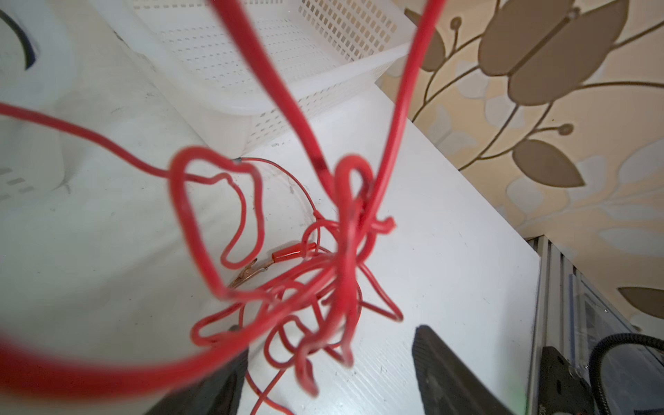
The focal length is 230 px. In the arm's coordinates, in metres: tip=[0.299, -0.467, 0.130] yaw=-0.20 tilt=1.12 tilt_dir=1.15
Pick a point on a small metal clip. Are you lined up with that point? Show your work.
Small metal clip: at (248, 270)
Spot straight below the gripper: (270, 358)
Offset right in the image ~ -0.028 m
Offset up in the image ~ 0.060 m
Image right, in the arm's axes = (cos(yaw), sin(yaw)) = (cos(-0.20), sin(-0.20)) = (0.980, -0.199)
Image up, in the arm's axes = (-sin(yaw), cos(yaw)) = (0.199, 0.980)
Move = offset right * image right + offset up * image up = -0.028 * (0.980, -0.199) + 0.060 * (0.199, 0.980) = (-0.015, 0.064) m
New position = tip + move = (0.299, -0.467) + (-0.015, 0.064) = (0.284, -0.403) m
Distance to move = sqrt((-0.015)**2 + 0.064**2) = 0.066 m
Lined up (within 0.02 m)? 0.066 >= 0.02, so no
